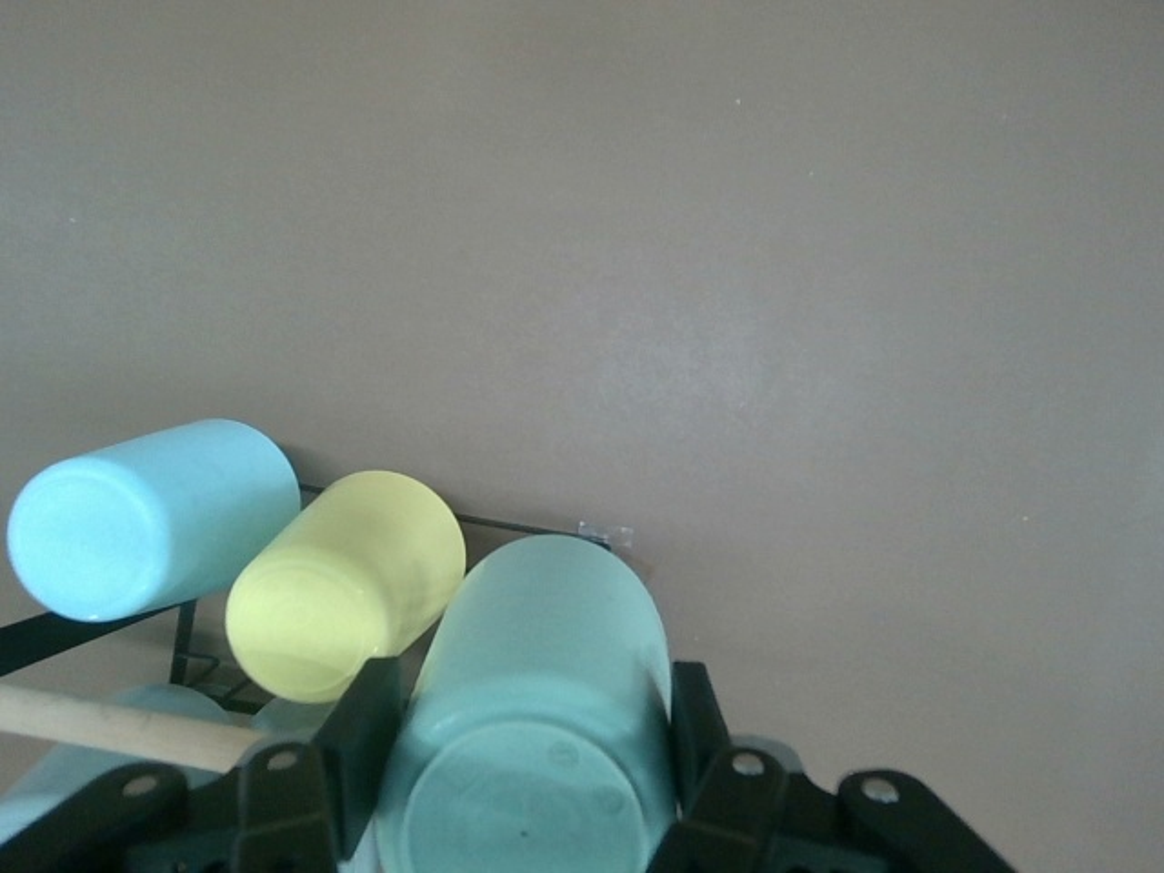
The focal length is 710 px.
From end to end, how long is the yellow cup @ column 361, row 573?
Options: 5.6 cm | 10.0 cm
10.0 cm
Distance of the yellow cup @ column 361, row 573 relative to the light blue cup @ column 148, row 522?
Options: 7.4 cm | 17.1 cm | 11.3 cm
7.4 cm
Does the width of the yellow cup @ column 361, row 573 exceed 3 cm?
Options: Yes | No
Yes
Give me the width of the light blue cup @ column 148, row 522, please.
Options: 8.9 cm | 18.5 cm | 6.2 cm | 12.8 cm
6.2 cm
From where this photo was taken, how far away is the yellow cup @ column 361, row 573?
Options: 8.8 cm | 24.3 cm | 17.3 cm | 12.4 cm
24.3 cm
